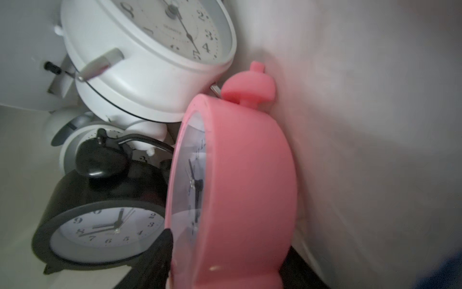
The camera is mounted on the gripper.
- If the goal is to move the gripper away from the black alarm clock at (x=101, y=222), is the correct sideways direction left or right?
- Right
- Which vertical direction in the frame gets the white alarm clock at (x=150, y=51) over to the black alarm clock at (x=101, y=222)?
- Down
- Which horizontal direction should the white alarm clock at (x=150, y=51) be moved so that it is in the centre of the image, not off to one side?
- Right
